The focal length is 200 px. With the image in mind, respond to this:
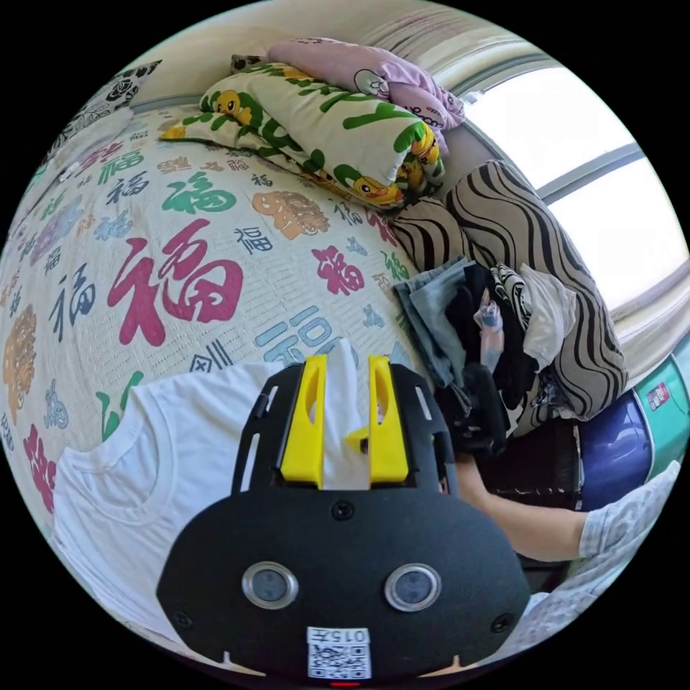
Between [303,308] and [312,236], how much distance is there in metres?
0.176

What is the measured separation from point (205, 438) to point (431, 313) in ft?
1.404

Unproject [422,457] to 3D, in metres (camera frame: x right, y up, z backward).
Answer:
(0.027, -0.038, -0.065)

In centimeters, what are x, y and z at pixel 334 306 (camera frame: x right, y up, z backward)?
(-2.2, 7.8, -33.3)

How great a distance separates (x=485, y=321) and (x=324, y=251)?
1.132ft

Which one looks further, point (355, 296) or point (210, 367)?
point (355, 296)

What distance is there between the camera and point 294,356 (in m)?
0.263

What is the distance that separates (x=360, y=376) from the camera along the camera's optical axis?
31.4 cm

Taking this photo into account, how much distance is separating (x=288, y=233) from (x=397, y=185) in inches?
17.22

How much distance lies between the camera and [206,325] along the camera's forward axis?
207 mm

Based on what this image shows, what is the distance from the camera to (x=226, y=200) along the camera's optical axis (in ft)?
0.882

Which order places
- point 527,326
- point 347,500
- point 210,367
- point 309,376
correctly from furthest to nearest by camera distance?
1. point 527,326
2. point 210,367
3. point 309,376
4. point 347,500

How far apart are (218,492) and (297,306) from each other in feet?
0.856

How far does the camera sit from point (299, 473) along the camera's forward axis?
6.0 cm

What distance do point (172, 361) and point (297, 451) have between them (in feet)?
0.679

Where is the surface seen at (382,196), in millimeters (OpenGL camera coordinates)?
(99, 440, -464)

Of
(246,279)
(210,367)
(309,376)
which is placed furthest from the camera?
(246,279)

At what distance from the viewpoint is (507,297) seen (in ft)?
1.158

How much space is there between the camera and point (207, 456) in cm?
16.4

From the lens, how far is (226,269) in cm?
24.0

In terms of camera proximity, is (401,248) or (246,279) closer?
(246,279)

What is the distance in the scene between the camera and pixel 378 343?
36.5 centimetres
